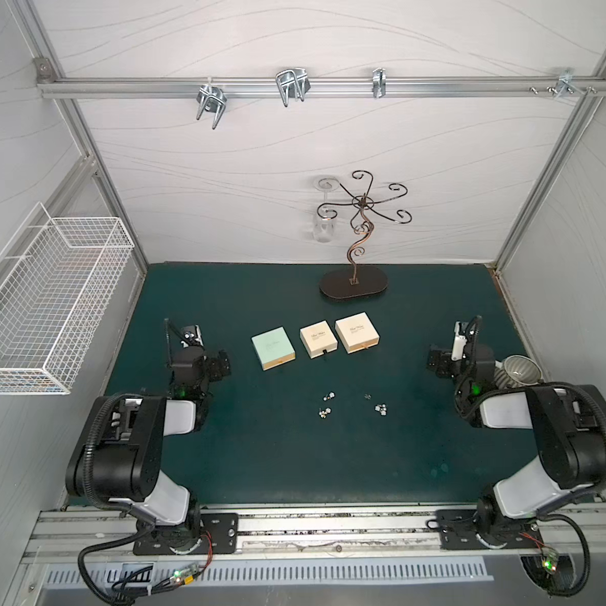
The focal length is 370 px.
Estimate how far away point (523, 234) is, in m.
1.144
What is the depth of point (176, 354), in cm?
72.9
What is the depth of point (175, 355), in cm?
72.9
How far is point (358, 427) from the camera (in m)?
0.900
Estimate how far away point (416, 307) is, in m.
1.147
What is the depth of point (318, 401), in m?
0.927
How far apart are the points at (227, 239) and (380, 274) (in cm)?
51.4
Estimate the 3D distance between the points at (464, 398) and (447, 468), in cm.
20.0
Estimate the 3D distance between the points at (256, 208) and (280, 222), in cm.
8.6
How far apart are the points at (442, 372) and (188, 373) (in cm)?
58.1
